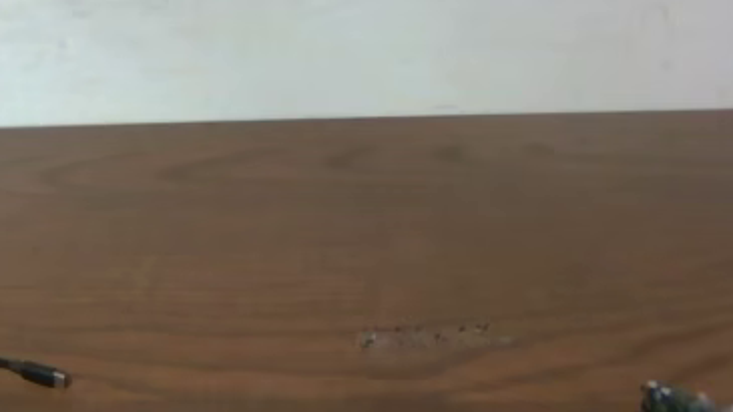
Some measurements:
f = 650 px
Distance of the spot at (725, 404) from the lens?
32.5 cm.
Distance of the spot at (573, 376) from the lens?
33.9 cm.
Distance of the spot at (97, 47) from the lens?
57.1 cm.
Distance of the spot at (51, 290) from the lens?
38.9 cm.
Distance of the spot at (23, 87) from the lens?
58.6 cm.
